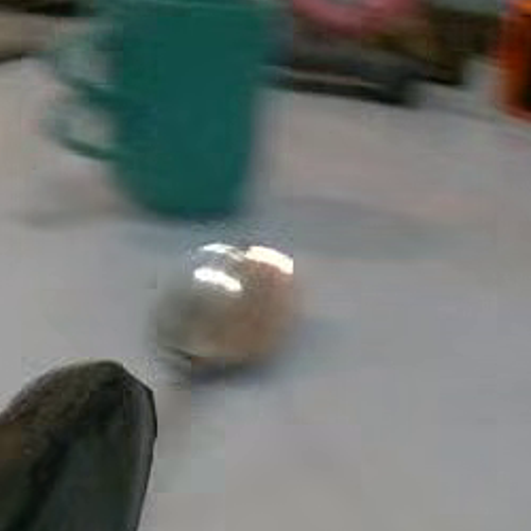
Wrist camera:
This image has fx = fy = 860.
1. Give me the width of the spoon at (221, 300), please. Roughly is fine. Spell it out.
forty-seven millimetres
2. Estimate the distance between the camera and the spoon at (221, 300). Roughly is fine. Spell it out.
two hundred seventy-two millimetres
